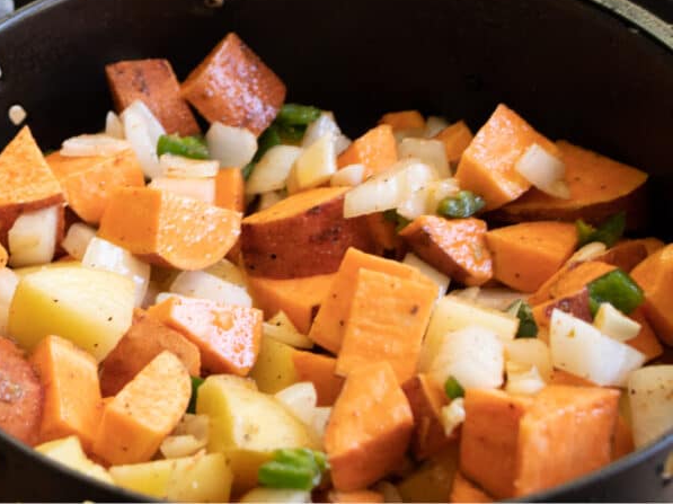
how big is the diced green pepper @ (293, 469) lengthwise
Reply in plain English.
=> around 0.018 m
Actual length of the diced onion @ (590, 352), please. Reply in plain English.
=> I make the diced onion @ (590, 352) about 0.025 m.
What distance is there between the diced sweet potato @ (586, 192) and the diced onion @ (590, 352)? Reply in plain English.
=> It's about 0.073 m.
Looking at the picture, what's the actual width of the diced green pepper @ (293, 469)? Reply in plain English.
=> Probably around 0.010 m.
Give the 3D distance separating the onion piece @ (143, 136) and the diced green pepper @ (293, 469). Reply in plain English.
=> Approximately 0.148 m.
